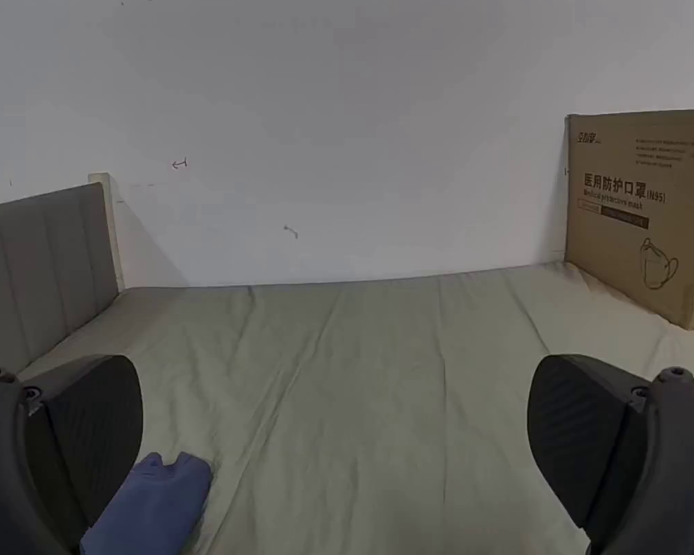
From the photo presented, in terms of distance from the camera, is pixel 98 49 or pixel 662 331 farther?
pixel 98 49

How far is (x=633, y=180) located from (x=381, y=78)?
2.558 ft

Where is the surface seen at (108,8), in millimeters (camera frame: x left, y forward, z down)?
(778, 883, -817)

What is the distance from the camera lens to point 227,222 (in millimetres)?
1149

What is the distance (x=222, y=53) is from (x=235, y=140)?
0.886ft

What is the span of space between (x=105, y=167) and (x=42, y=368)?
0.689 metres

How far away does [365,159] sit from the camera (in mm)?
1112

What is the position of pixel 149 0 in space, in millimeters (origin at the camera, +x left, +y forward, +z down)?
(625, 890, -827)

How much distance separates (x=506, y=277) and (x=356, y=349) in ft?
1.902

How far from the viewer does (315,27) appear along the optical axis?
966 millimetres

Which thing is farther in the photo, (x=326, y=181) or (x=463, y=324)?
(x=326, y=181)

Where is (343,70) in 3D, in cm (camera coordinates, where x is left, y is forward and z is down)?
(0.8, 101.7, -59.4)

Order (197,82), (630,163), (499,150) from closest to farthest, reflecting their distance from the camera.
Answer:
(630,163), (197,82), (499,150)

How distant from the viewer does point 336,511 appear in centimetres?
44.2

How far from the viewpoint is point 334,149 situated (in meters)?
1.096

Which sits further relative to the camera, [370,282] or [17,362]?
[370,282]

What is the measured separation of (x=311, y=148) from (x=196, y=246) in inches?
18.75

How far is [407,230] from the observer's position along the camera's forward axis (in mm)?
1191

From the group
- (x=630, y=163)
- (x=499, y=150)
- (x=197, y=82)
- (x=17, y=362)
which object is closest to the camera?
(x=17, y=362)

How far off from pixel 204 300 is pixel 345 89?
2.428ft

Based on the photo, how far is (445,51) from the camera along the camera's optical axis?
3.315 ft

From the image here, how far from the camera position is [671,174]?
0.701 meters

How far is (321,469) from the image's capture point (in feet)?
1.680
